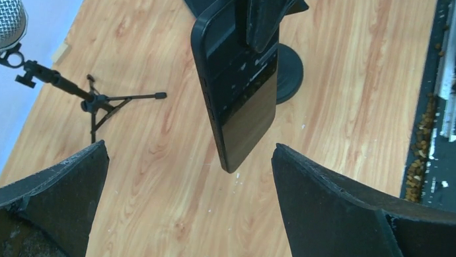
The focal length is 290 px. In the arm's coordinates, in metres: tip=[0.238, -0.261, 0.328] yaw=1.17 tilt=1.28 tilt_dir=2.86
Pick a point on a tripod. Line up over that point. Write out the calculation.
Tripod: at (96, 101)
Spot straight below the gripper: (229, 173)
Gap right in the image ≈ -0.265 m
Gap up in the image ≈ 0.158 m
Image right, in the arm's axes = (cos(yaw), sin(yaw)) = (cos(1.17), sin(1.17)) = (0.390, 0.921)
Image up, in the arm's axes = (-sin(yaw), cos(yaw)) = (-0.921, 0.390)
Move = gap right · image right + gap up · image up = -0.265 · (0.390, 0.921) + 0.158 · (-0.921, 0.390) = (-0.249, -0.182) m
Target = tip + move = (0.238, -0.261) + (-0.249, -0.182) = (-0.011, -0.443) m
Length of the move = √((-0.249)² + (-0.182)²) = 0.308 m
Lined up already (within 0.02 m)? 0.308 ≥ 0.02, so no
